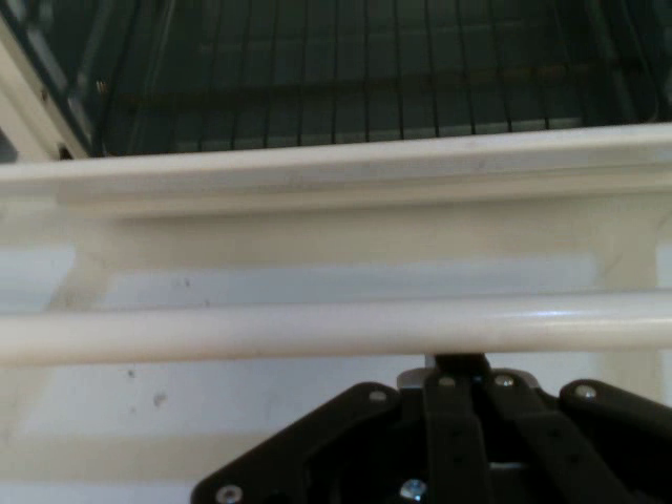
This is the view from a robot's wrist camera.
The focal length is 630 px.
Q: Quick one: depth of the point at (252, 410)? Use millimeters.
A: 383mm.
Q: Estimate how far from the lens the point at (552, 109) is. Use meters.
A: 0.480m.
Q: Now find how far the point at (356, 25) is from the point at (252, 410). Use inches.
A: 13.8in.
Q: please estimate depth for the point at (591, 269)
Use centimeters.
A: 40.6cm.
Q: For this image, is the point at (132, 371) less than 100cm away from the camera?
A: Yep.
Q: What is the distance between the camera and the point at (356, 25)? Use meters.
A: 0.562m.
